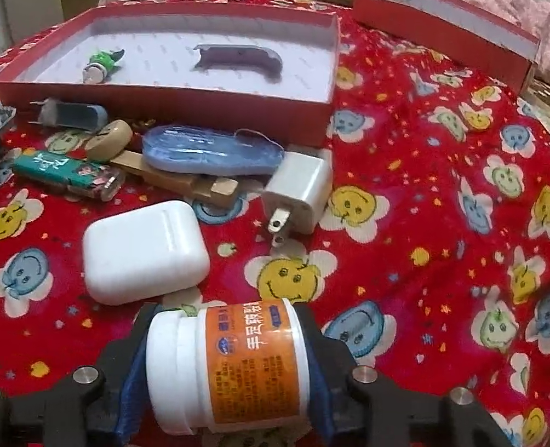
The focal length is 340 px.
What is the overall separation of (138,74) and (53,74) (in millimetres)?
102

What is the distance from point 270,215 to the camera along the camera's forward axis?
16.5 cm

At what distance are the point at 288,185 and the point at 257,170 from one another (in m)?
0.031

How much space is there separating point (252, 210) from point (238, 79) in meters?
0.130

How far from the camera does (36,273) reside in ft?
0.450

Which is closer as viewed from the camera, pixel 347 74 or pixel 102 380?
pixel 102 380

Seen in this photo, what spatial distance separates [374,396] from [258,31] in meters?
0.334

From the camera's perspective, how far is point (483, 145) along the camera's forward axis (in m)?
0.218

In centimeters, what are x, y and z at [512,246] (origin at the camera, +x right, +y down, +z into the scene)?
(14.8, 1.4, 17.1)

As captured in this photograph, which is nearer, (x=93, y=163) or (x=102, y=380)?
(x=102, y=380)

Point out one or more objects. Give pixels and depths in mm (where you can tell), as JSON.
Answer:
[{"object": "red lid", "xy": [446, 20]}, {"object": "white charger plug", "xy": [298, 190], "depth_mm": 153}, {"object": "blue oval case", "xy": [211, 152], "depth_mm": 169}, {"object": "orange label", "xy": [249, 362], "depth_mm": 87}, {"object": "white earbud case", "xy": [145, 259], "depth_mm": 130}]

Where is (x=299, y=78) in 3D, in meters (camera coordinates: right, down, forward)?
(0.022, -0.117, 0.256)

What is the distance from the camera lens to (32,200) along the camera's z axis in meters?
0.163

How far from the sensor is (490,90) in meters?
0.263

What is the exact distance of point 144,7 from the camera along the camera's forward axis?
30.0 centimetres

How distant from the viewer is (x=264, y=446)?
0.342 ft

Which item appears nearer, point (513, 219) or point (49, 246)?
point (49, 246)

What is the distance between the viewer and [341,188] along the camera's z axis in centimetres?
18.7
